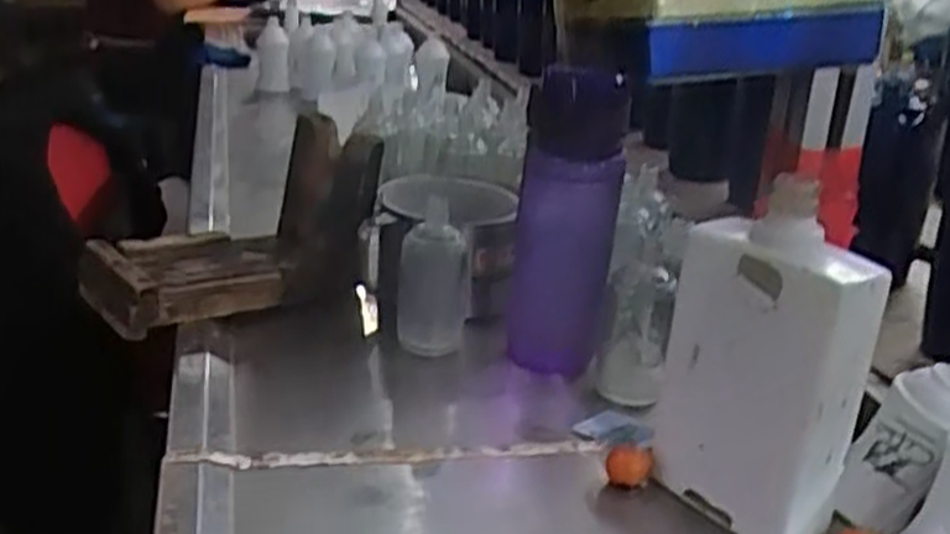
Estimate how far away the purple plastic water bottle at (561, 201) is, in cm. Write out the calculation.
Endpoints: (589, 68), (546, 373)
Actual span ≈ 23.6 cm
Span in the image = √((589 − 546)² + (373 − 68)²) = 308 px
Focal length ≈ 1000 px
Distance from the camera = focal length × actual span / span in the image = 1000 × 23.6 / 308 = 76.6 cm
